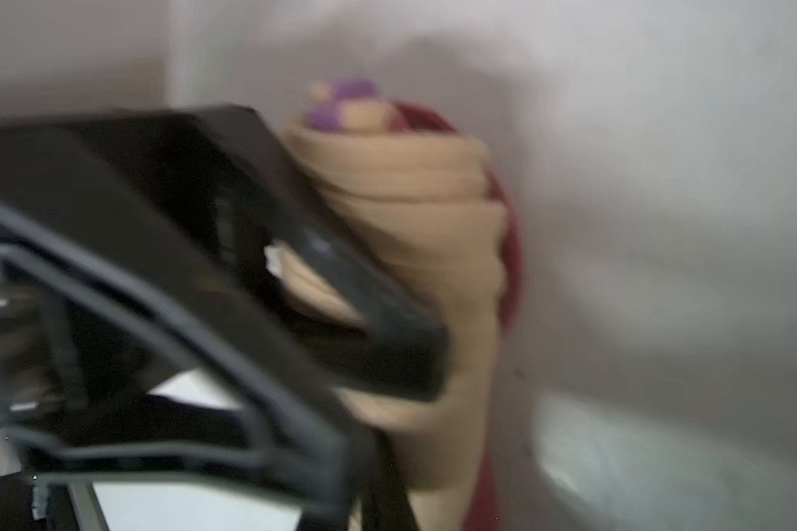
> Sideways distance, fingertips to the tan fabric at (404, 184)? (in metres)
Probably 0.011 metres to the right.
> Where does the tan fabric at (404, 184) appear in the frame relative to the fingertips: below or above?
In the frame, the tan fabric at (404, 184) is above the fingertips.
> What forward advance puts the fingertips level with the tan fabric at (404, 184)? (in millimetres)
I'd say 16 millimetres.
